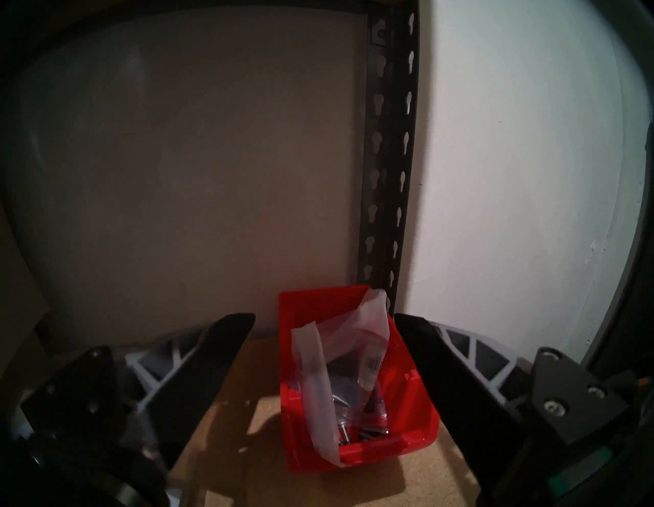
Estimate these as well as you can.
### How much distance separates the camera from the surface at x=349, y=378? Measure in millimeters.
I'd estimate 187 millimeters.

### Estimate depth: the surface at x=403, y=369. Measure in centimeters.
18.8 centimeters, roughly.

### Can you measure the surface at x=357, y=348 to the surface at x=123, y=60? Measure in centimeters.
32.9 centimeters or so.

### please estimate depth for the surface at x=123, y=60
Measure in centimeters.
17.4 centimeters, roughly.

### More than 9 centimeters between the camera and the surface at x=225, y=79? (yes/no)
Yes

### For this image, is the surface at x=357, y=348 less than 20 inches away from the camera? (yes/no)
Yes

